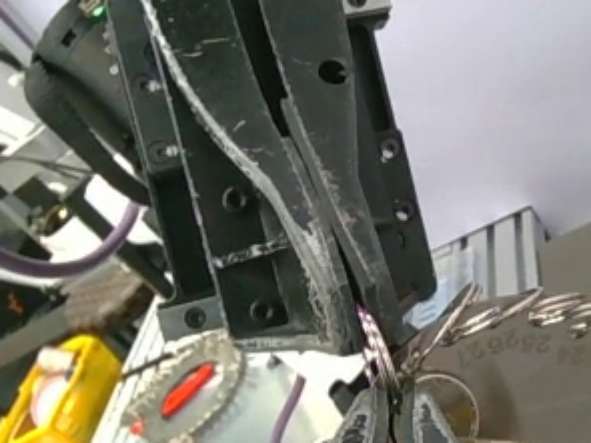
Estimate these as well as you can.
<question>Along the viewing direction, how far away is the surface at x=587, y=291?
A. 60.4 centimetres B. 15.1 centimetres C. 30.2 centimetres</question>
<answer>A. 60.4 centimetres</answer>
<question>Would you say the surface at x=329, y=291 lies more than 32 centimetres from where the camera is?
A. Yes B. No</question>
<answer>B. No</answer>
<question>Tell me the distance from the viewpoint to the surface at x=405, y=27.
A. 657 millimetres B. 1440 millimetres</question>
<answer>A. 657 millimetres</answer>
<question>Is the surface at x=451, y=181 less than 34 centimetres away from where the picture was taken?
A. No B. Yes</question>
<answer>A. No</answer>
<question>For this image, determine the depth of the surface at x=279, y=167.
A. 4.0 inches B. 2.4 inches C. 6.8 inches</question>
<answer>C. 6.8 inches</answer>
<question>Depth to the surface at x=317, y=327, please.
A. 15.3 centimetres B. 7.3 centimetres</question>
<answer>A. 15.3 centimetres</answer>
